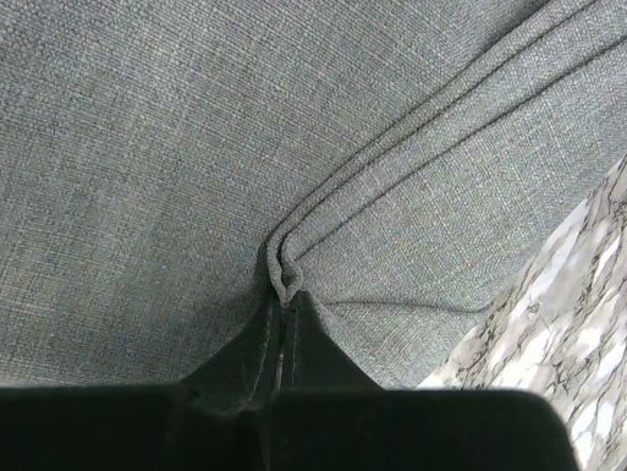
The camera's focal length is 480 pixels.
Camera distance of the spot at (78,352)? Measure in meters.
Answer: Estimated at 0.135 meters.
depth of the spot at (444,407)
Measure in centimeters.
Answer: It's roughly 3.3 centimeters from the lens.
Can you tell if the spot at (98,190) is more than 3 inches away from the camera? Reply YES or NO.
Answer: YES
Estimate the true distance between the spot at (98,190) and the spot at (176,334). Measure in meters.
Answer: Straight line: 0.049 meters.
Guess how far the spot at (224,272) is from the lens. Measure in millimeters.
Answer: About 143 millimeters.
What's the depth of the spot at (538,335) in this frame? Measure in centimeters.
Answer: 20.7 centimeters, roughly.
